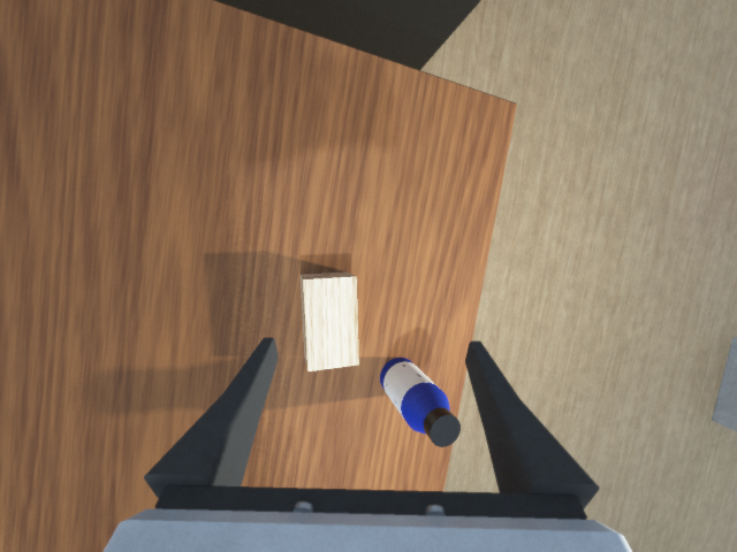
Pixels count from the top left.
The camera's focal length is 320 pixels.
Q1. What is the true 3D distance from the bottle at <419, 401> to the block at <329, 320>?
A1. 11.6 cm

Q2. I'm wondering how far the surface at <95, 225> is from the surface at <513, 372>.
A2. 172.4 cm

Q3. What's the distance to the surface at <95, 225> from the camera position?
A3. 29.3 cm

